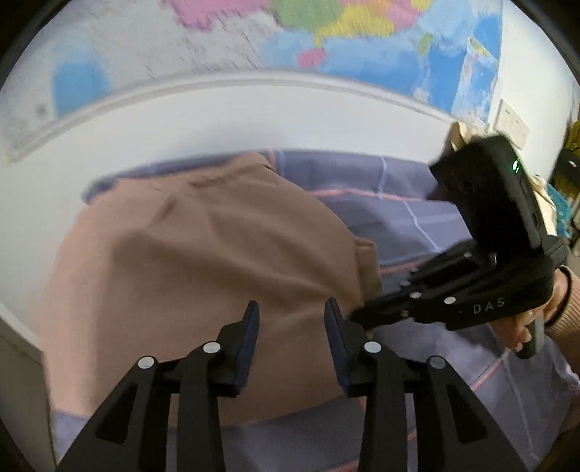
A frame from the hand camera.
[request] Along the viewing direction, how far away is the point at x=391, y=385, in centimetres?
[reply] roughly 5.6 cm
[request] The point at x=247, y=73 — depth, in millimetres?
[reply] roughly 206 mm
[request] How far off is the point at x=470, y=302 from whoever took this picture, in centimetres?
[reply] roughly 7.7 cm
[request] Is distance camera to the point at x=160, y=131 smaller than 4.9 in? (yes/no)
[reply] no
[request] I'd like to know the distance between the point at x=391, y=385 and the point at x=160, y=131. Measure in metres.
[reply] roughly 0.327 m
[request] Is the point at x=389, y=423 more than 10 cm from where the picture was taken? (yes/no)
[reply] no
